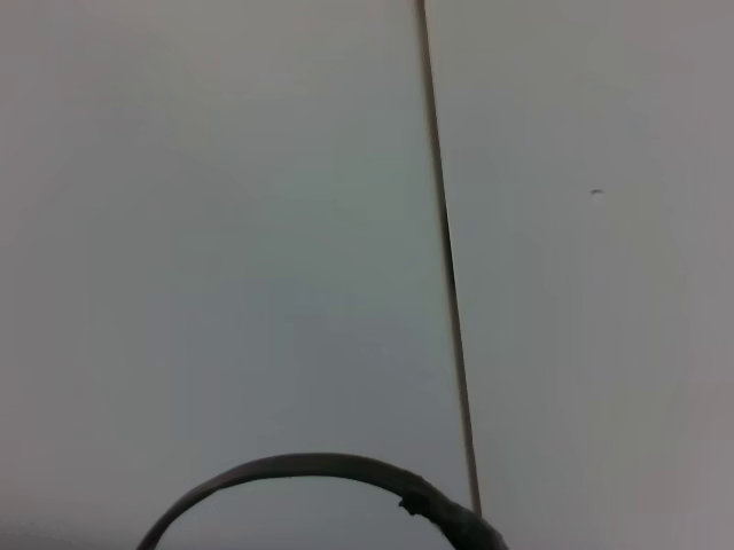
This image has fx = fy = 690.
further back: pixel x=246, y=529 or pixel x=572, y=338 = Pixel x=246, y=529
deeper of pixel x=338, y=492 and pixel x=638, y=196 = Pixel x=338, y=492
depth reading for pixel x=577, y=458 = 36.9 cm
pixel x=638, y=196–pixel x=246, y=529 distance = 31.1 cm
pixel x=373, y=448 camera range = 40.8 cm
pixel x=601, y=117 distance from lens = 33.8 cm
